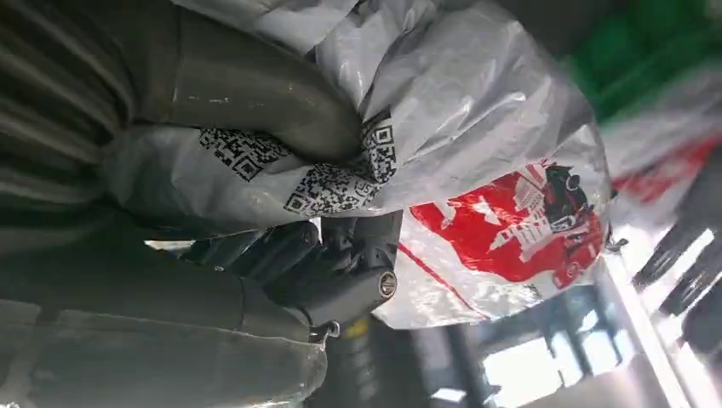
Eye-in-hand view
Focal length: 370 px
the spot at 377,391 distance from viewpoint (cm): 38.4
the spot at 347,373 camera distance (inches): 15.0
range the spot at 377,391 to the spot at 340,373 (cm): 4.5
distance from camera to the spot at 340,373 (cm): 37.8
